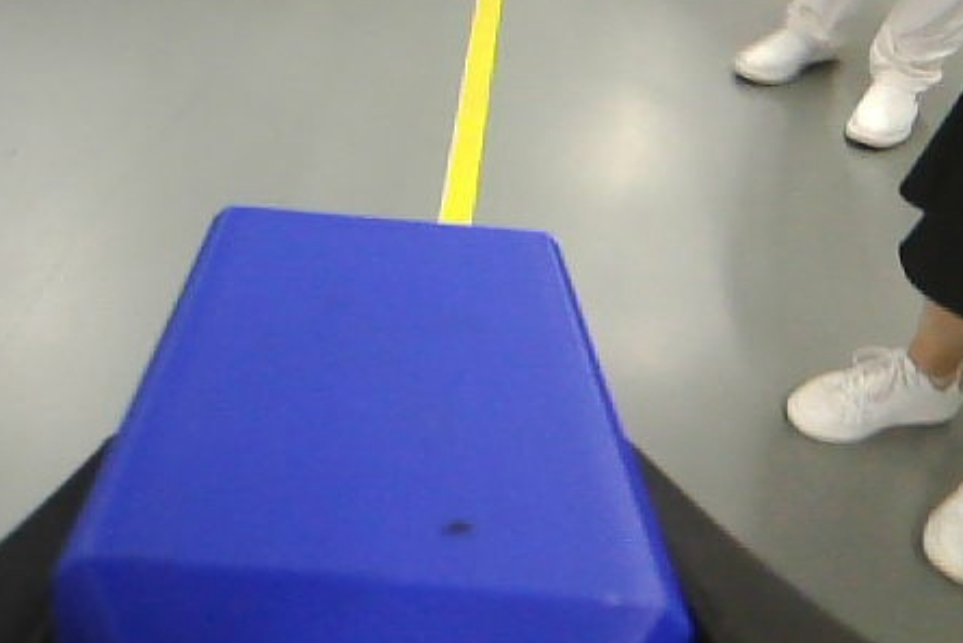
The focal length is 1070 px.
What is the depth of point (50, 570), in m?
0.08
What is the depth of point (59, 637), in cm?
7.8
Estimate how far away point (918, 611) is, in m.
1.27
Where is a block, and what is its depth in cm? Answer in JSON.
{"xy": [364, 568], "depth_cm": 8.1}
